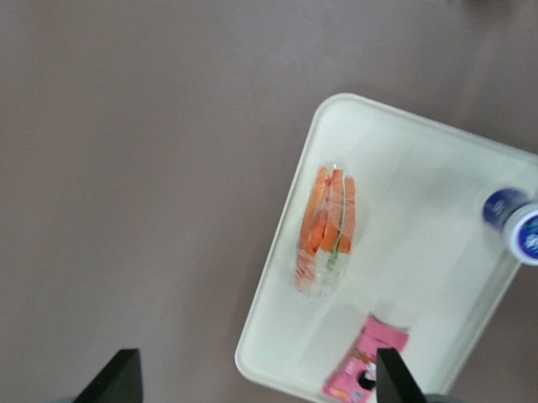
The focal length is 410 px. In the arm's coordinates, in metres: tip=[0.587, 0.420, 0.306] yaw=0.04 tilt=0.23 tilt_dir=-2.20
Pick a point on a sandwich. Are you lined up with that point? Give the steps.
Sandwich: pixel (327, 229)
Where the gripper would land: (320, 176)
Offset right in the picture ≈ 0.012 m
Offset up in the picture ≈ -0.033 m
Picture right, in the arm's axes = (cos(yaw), sin(yaw)) = (cos(0.04), sin(0.04)) = (0.999, 0.040)
Picture up, in the arm's axes = (-sin(yaw), cos(yaw)) = (-0.040, 0.999)
Move = offset right × picture right + offset up × picture up = 0.012 × (0.999, 0.040) + (-0.033) × (-0.040, 0.999) = (0.013, -0.032) m
Goal = tip + move = (0.587, 0.420) + (0.013, -0.032) = (0.600, 0.388) m
Length of the move = √(0.013² + (-0.032)²) = 0.035 m
Lined up (within 0.02 m)? 0.035 ≥ 0.02, so no
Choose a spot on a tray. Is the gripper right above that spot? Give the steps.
Tray: pixel (420, 193)
Where the gripper would land: (320, 176)
Offset right in the picture ≈ 0.108 m
Offset up in the picture ≈ -0.019 m
Picture right, in the arm's axes = (cos(yaw), sin(yaw)) = (cos(0.04), sin(0.04)) = (0.999, 0.040)
Picture up, in the arm's axes = (-sin(yaw), cos(yaw)) = (-0.040, 0.999)
Move = offset right × picture right + offset up × picture up = 0.108 × (0.999, 0.040) + (-0.019) × (-0.040, 0.999) = (0.109, -0.015) m
Goal = tip + move = (0.587, 0.420) + (0.109, -0.015) = (0.696, 0.405) m
Length of the move = √(0.109² + (-0.015)²) = 0.110 m
Lined up (within 0.02 m)? 0.110 ≥ 0.02, so no
